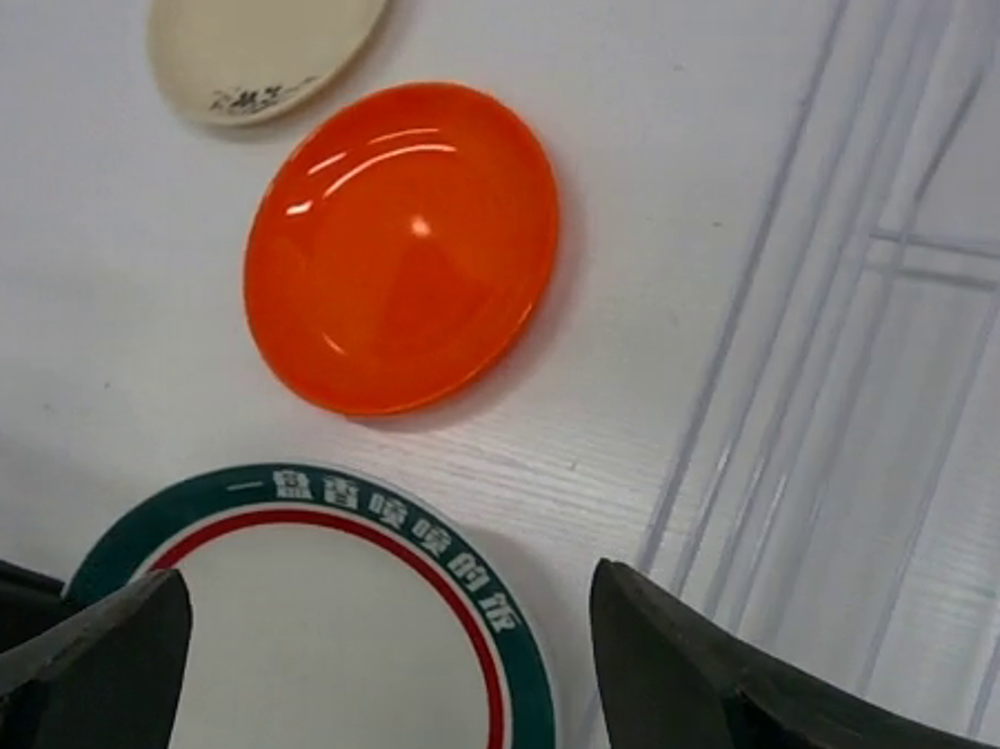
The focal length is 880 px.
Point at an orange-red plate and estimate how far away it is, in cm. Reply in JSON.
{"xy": [403, 241], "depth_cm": 38.7}
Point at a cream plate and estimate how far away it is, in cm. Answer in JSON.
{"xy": [261, 16], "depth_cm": 45.3}
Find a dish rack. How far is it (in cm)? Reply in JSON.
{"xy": [892, 505], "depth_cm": 29.0}
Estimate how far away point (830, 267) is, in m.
0.312
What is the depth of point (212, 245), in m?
0.441
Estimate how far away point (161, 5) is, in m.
0.478
